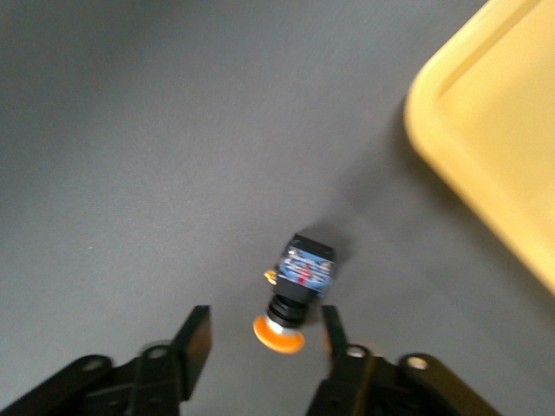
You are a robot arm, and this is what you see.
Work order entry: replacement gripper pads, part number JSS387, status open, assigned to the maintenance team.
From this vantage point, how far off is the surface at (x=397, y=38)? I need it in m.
0.212
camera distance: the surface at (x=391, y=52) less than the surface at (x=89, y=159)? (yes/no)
Yes
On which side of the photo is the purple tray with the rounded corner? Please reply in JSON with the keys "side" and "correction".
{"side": "right", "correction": "The tray with the rounded corner is yellow, not purple."}
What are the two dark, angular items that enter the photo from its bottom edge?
They are the fingers of a gripper.
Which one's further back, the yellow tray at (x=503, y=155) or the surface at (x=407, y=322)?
surface at (x=407, y=322)
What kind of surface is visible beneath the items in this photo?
A plain, smooth grey surface
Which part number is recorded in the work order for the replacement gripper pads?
The recorded part number is JSS387.
